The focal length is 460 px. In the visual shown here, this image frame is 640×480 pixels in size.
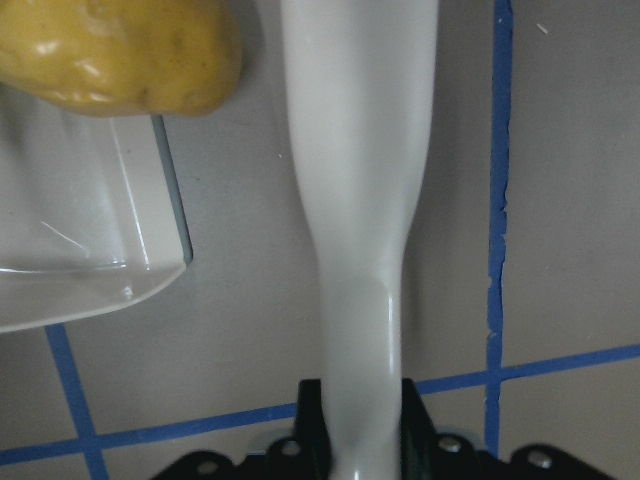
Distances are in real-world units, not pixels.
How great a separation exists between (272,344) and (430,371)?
9.5cm

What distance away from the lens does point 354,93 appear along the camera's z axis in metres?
0.11

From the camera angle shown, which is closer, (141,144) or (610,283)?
(141,144)

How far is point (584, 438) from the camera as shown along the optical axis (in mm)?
303

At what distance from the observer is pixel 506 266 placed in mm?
258

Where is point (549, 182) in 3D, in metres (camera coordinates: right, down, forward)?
(0.119, -0.029, 0.246)

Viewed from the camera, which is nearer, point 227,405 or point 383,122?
point 383,122

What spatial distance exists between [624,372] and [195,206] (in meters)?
0.28

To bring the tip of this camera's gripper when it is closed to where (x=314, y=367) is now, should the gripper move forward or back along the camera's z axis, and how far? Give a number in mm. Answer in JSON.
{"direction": "forward", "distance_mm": 101}

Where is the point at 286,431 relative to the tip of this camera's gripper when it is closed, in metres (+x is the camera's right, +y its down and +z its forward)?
(-0.034, 0.054, 0.112)

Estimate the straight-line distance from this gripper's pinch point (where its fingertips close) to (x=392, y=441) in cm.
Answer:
2.9

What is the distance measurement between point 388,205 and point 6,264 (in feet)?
0.65

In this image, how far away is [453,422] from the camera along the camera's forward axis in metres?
0.28

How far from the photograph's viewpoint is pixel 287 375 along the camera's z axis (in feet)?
0.85

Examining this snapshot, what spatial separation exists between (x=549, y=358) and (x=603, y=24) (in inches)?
7.35

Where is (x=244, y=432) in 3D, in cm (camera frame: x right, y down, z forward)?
(-4.7, 11.3, 26.8)

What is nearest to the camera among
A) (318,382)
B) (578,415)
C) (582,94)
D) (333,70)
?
(333,70)

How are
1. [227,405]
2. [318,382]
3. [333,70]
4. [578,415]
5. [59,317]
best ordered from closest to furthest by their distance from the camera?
[333,70] < [318,382] < [59,317] < [227,405] < [578,415]

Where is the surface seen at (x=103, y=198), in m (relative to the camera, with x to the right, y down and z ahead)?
(-0.105, -0.018, 0.218)

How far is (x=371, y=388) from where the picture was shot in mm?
127

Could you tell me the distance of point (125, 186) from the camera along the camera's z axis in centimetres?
21.7

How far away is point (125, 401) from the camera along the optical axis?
25.2cm

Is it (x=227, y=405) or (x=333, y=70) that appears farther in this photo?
(x=227, y=405)

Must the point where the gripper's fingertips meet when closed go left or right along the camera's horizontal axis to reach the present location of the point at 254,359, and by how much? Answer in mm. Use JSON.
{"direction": "left", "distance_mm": 50}

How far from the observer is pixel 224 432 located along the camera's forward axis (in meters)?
0.27

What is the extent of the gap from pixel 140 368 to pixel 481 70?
0.23 m

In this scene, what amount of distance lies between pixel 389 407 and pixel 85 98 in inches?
5.78
